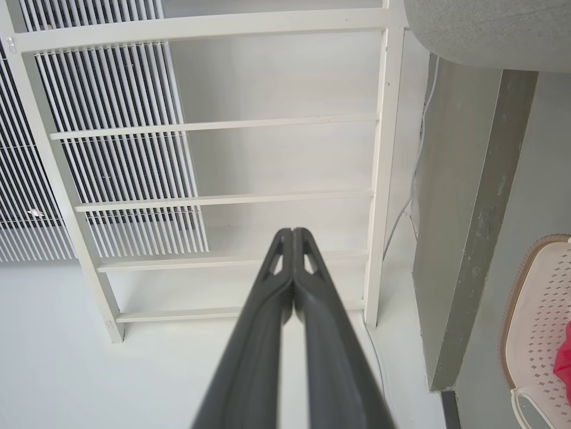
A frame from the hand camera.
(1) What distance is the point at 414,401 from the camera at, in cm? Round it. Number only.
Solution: 88
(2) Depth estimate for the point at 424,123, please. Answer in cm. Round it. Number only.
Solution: 85
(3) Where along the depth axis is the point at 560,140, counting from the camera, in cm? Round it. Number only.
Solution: 49
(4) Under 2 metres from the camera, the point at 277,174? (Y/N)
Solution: Y
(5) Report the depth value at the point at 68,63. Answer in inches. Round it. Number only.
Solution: 27
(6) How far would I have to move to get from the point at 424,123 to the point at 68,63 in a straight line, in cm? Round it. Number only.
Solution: 97
